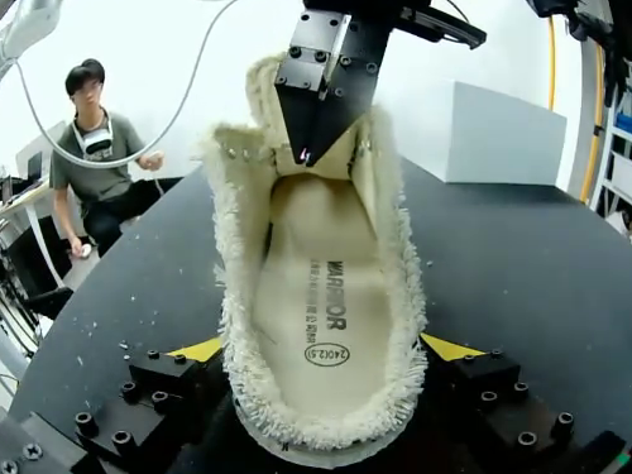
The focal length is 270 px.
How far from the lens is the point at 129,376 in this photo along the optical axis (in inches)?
4.06

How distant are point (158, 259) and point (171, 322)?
0.270 feet

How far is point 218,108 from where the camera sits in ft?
4.54

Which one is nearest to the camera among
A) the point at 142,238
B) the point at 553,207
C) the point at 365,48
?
the point at 365,48

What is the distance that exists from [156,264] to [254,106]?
0.477 ft

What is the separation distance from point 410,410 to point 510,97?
411 mm

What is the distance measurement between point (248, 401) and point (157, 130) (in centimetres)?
181.0

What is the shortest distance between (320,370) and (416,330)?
0.04m

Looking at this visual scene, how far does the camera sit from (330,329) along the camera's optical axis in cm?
11.0

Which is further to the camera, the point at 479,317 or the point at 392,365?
the point at 479,317

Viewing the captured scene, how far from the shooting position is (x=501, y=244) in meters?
0.20

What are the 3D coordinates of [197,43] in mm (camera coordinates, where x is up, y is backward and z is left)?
(1142, -1157, 708)

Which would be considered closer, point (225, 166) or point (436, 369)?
point (436, 369)

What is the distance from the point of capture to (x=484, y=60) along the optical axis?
1.18m

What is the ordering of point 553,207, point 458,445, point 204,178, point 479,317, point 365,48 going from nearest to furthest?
point 458,445, point 365,48, point 479,317, point 553,207, point 204,178

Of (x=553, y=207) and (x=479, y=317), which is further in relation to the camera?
(x=553, y=207)

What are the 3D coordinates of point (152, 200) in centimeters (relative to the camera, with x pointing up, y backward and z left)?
(17.8, -108.9, 77.5)

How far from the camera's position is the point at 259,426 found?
66 mm

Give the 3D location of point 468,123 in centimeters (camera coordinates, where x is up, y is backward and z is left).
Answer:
(15.4, -29.0, -19.9)

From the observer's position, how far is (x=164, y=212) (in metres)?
0.28

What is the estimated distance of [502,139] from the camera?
0.30m

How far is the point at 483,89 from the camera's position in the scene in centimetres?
26.4

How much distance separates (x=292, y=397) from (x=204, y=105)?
5.501 ft
